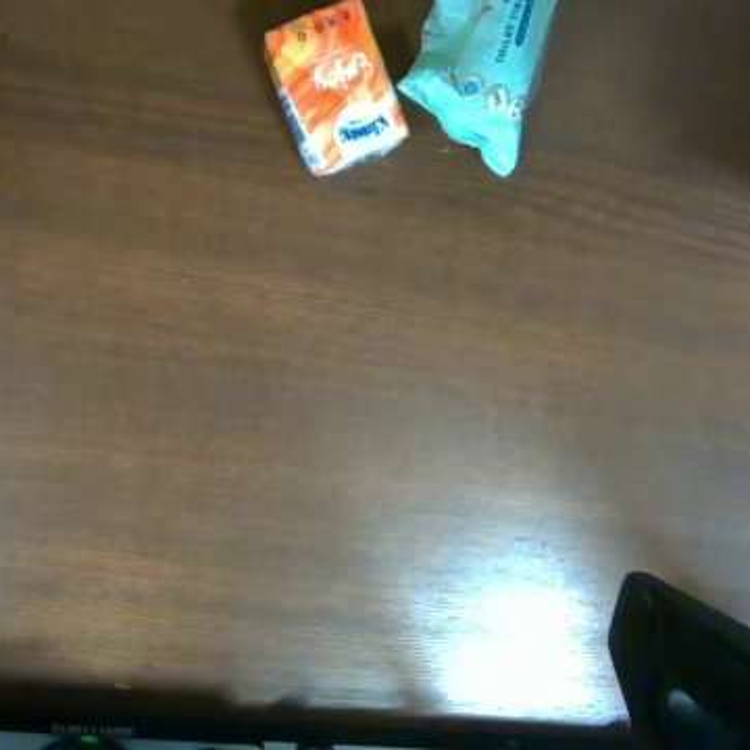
> Along the gripper's forward direction, how far do the fingertips have left to the orange box located at (326, 61)? Use mm. No need to be exact.
approximately 306 mm
> Given the gripper's current pointing direction, how far ahead of the fingertips is the mint-green packet located at (473, 80)? Use mm. No need to be exact.
approximately 299 mm
> how far up or down should you move the gripper, in its own frame, to line up on the mint-green packet located at (473, 80)? Use mm. No need to be exact.
up: 57 mm
> What's the vertical misalignment between the gripper heading and the orange box located at (326, 61), seen in the wrist cam? Use mm. No need to be exact.
up: 65 mm
> State the lateral offset of the orange box located at (326, 61) with respect to the gripper tips. Use mm. No need to be exact.
right: 22 mm
